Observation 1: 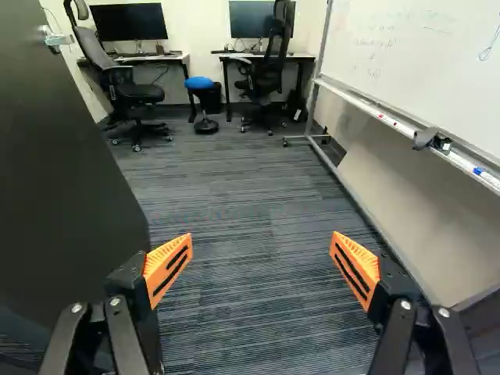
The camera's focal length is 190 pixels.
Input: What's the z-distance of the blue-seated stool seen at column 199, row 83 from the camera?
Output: approx. 2.02 m
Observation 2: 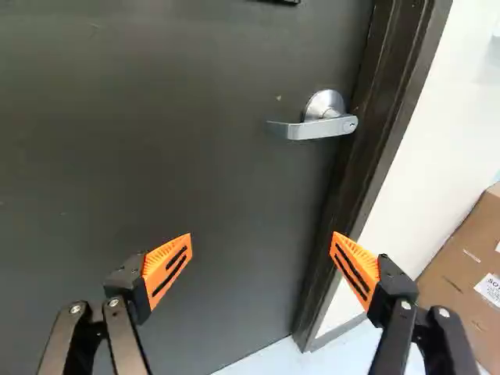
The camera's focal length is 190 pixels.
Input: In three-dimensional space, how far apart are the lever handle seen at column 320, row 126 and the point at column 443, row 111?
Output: approx. 0.31 m
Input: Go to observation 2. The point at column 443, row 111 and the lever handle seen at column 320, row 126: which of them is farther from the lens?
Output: the point at column 443, row 111
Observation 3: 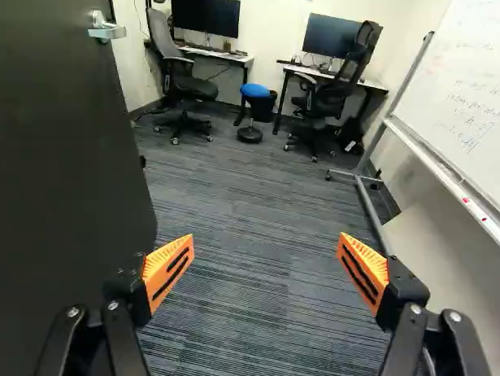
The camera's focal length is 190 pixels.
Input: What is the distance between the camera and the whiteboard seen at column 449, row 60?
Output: approx. 1.01 m
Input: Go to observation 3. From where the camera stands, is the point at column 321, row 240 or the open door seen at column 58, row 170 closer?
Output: the open door seen at column 58, row 170
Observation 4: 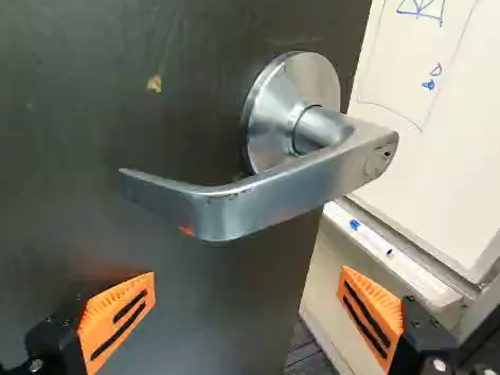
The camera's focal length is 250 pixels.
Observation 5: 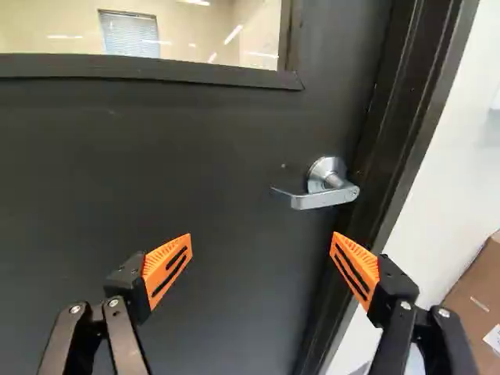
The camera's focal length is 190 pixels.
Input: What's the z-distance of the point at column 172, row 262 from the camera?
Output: approx. 0.15 m
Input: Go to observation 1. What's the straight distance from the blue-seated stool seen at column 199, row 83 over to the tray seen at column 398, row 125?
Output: approx. 1.95 m
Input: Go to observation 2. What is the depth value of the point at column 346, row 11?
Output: approx. 0.27 m
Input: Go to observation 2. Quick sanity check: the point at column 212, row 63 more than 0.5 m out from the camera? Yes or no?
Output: no
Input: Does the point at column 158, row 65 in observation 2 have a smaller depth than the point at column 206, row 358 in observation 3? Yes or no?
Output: yes
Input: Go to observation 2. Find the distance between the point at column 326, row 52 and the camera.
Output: approx. 0.29 m
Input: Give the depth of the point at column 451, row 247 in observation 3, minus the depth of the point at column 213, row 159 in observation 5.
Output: 0.60 m
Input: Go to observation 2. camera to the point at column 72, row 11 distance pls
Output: approx. 0.18 m
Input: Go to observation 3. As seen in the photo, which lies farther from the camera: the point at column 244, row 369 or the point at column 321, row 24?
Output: the point at column 321, row 24
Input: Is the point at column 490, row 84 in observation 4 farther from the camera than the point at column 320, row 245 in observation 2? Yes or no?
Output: no
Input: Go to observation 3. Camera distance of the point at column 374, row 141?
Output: approx. 1.64 m
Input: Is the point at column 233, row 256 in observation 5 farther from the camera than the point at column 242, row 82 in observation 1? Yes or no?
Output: no
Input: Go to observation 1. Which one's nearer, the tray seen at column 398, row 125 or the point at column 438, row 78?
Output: the point at column 438, row 78
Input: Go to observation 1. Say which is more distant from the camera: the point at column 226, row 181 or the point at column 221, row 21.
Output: the point at column 221, row 21
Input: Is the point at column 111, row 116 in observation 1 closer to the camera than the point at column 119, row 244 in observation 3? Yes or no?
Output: no
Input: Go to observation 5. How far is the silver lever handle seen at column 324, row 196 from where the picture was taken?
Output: approx. 0.28 m
